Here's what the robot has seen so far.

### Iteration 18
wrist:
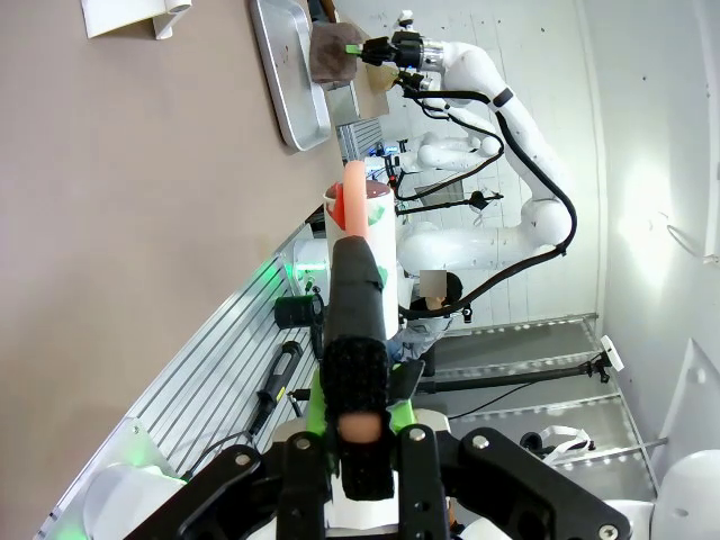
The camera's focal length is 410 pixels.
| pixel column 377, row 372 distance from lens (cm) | 11.3 |
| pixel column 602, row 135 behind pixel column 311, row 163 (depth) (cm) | 261.1 |

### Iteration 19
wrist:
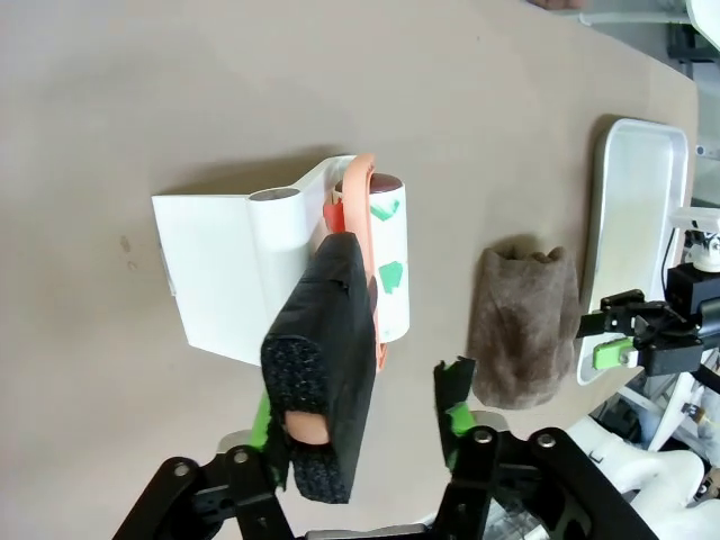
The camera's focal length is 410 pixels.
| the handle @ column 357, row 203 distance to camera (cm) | 18.0 |
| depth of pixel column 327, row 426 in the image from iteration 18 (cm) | 11.3 |
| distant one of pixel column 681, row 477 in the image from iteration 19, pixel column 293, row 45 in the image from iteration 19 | pixel column 681, row 477 in the image from iteration 19 |
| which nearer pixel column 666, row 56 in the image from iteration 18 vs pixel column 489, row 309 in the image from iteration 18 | pixel column 666, row 56 in the image from iteration 18 |
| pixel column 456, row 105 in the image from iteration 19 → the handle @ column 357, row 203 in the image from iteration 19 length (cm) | 17.6 |
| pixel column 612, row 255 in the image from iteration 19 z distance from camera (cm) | 49.8 |
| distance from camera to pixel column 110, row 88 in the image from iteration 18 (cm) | 32.1 |
